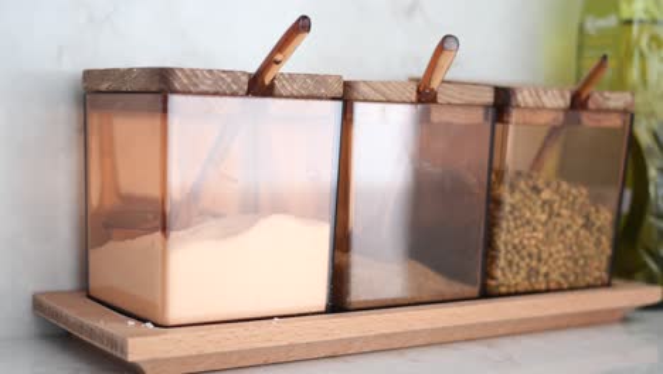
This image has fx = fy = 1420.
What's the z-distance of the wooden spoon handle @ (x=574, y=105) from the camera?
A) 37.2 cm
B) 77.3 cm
B
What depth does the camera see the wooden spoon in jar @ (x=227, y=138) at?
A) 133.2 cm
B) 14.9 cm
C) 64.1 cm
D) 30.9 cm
C
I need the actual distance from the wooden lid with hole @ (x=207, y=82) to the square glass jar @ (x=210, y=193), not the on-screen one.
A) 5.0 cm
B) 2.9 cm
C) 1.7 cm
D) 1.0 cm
A
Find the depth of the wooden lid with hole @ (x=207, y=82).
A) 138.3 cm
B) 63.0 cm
B
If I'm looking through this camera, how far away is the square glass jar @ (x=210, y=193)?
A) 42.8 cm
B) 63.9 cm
B
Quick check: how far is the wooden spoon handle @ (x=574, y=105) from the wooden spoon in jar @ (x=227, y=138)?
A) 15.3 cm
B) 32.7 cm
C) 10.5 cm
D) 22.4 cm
D
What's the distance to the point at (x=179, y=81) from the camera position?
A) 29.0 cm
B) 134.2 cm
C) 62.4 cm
C
